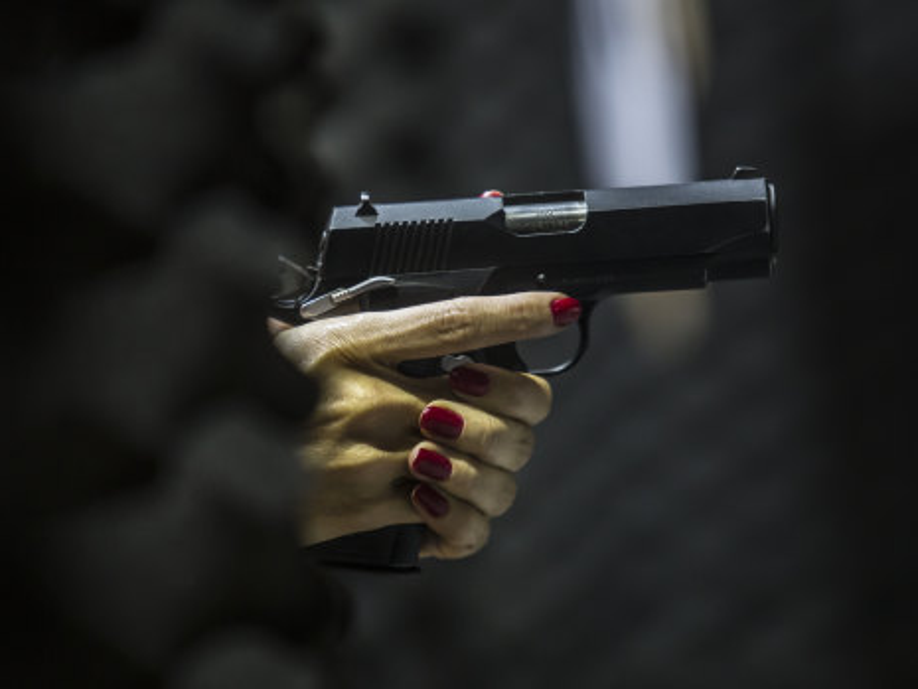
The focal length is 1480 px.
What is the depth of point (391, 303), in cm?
55.8
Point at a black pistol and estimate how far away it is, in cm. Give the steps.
Position in the image: (526, 263)
Opposite edges: (289, 322), (770, 184)
Size in the image = √((770 - 289)² + (322 - 184)²) = 500 px
True size ≈ 18.8 cm
Depth = focal length × true size / size in the image = 1480 × 18.8 / 500 = 55.6 cm
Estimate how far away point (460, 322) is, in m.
0.546
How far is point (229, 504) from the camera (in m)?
0.380
